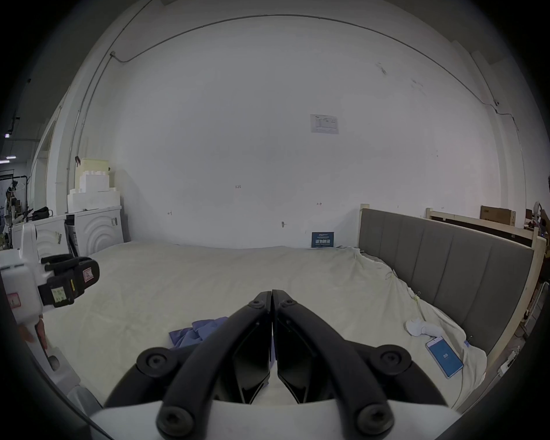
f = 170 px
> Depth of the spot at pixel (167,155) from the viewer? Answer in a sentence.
It's about 1.181 m away.
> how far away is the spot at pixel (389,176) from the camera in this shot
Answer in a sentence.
The spot at pixel (389,176) sits about 1.147 m away.
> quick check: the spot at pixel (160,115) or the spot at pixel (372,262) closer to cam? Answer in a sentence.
It looks like the spot at pixel (372,262) is nearer.
